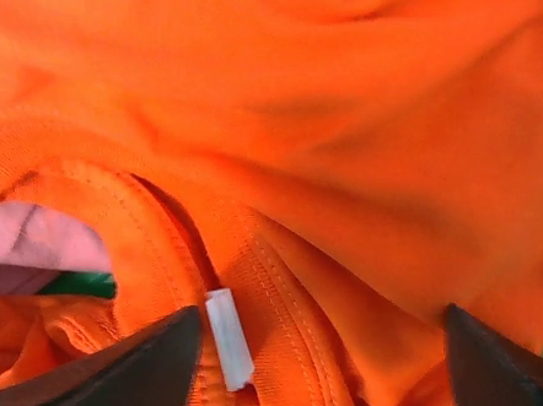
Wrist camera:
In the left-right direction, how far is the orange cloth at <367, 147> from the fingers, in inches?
right by 0.5 in
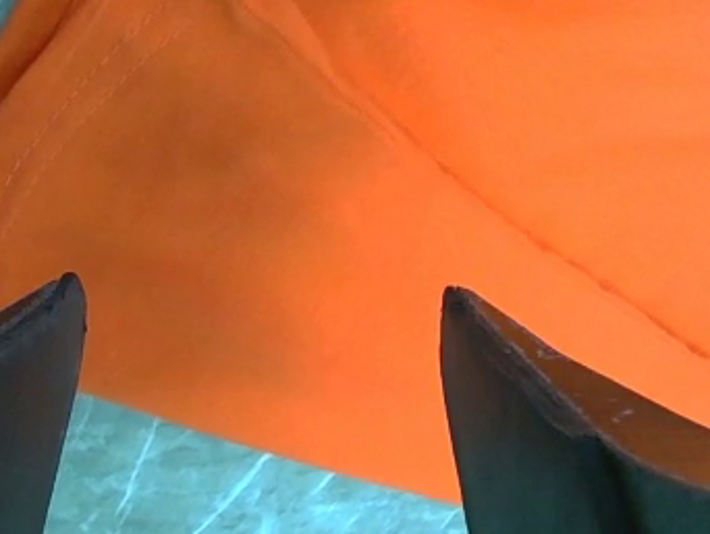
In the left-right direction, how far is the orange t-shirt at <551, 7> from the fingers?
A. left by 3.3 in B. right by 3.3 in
B
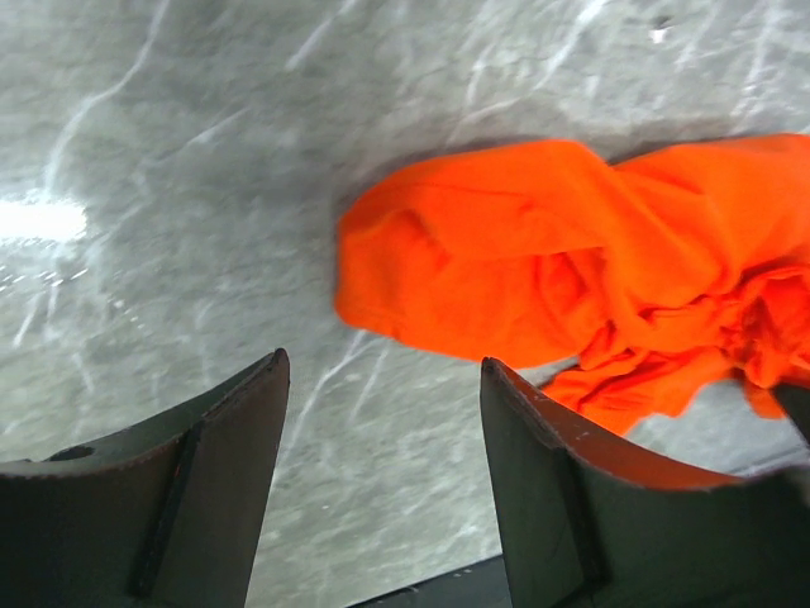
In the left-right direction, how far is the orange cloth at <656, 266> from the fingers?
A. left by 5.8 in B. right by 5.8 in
B
